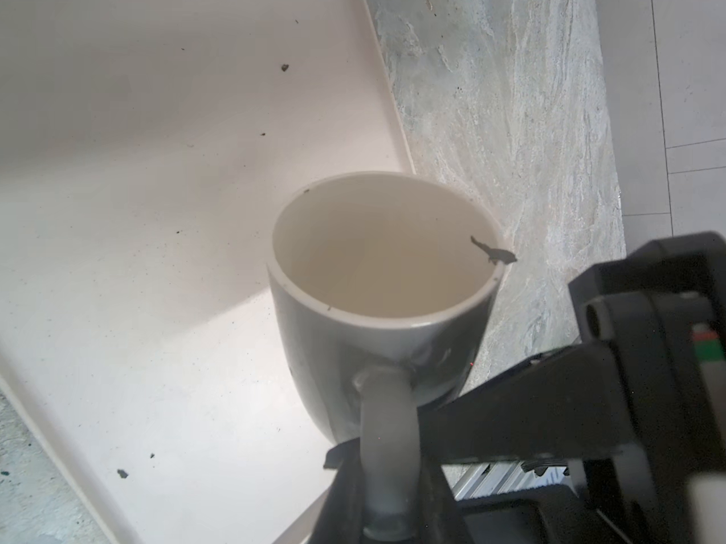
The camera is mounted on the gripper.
If pixels are streamed from the bottom row upward, does the mug at pixel (350, 320) arrive after the handle at pixel (387, 406)?
yes
Sorting by position in the frame with the highest in the image listed first, which of the handle at pixel (387, 406) or the mug at pixel (350, 320) comes first?
the mug
